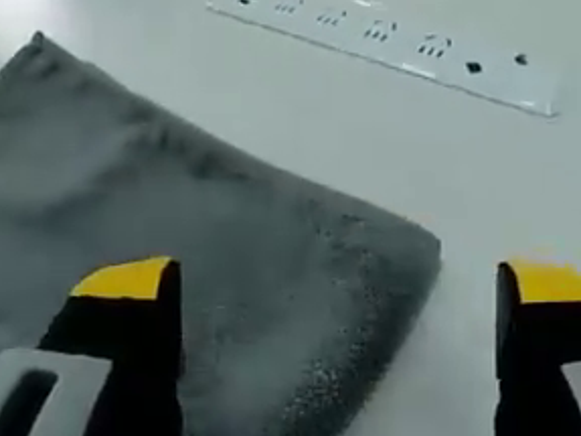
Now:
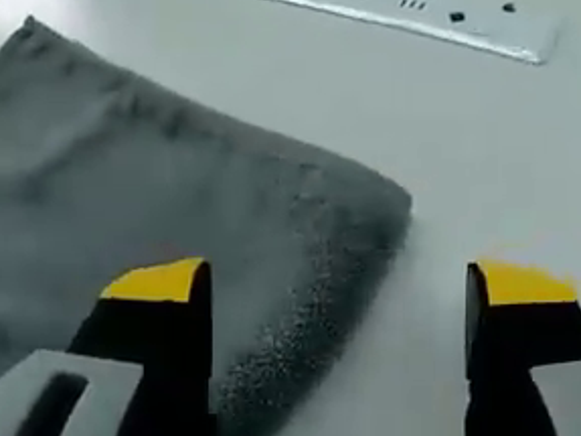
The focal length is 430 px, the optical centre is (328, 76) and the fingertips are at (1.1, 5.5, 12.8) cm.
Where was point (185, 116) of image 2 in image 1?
[216, 157]
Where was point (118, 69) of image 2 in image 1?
[137, 98]
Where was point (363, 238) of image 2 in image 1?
[401, 284]
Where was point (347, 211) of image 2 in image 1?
[387, 261]
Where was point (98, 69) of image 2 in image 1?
[115, 95]
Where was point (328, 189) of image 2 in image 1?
[370, 240]
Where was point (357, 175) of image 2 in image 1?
[396, 227]
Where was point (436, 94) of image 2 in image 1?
[456, 145]
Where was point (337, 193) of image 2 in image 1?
[378, 244]
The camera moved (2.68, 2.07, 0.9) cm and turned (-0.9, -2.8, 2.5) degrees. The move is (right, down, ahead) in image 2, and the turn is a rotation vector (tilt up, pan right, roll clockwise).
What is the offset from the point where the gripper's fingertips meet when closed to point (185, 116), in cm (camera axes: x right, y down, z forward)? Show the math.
Match in image 1: (216, 157)
Lens distortion: small
Corrected for the turn = (216, 157) rotated by (0.9, 2.8, -2.5) degrees = (242, 153)
Shift in x = 242 - 185 = 57 px
Pixels from centre = 242 - 328 = -86 px
Depth = (focal length × move right - pixels from centre × move ahead) / shift = (430 × 2.68 - (-86) × 0.9) / 57 = (1152.4 - (-77.4)) / 57 = 1229.8 / 57 = 21.6 cm
Right of the camera ≈ -7.5 cm
Down from the camera ≈ 2.1 cm
Offset = (right, down, depth) - fingertips = (-7.5, 2.1, 21.6) - (1.1, 5.5, 12.8) = (-8.6, -3.4, 8.8) cm
Would closing now pinch that exact spot? no
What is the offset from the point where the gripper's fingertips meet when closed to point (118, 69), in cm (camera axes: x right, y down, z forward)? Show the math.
Match in image 1: (137, 98)
Lens distortion: too large to triangulate
Depth ≈ 26.3 cm
Right of the camera ≈ -14.1 cm
Down from the camera ≈ -0.4 cm
Offset = (right, down, depth) - fingertips = (-14.1, -0.4, 26.3) - (1.1, 5.5, 12.8) = (-15.2, -5.9, 13.5) cm
Would closing now pinch that exact spot? no
